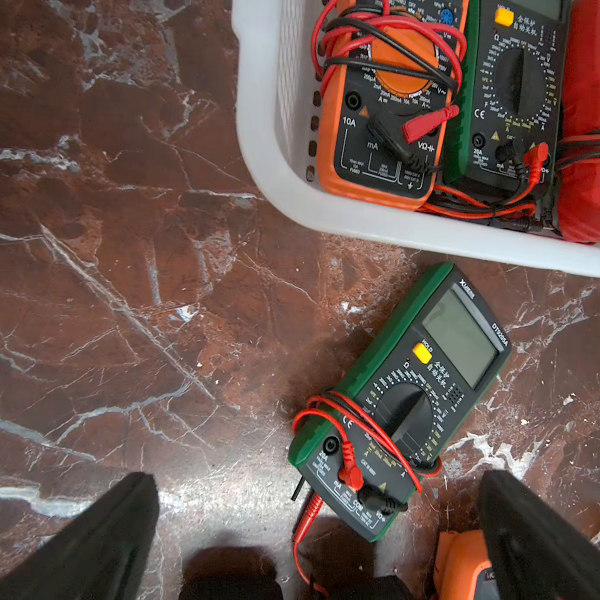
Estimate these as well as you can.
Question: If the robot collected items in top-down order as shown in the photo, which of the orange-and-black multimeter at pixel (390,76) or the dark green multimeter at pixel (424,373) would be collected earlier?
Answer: The orange-and-black multimeter.

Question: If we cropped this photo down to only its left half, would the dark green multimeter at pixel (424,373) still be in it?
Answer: No.

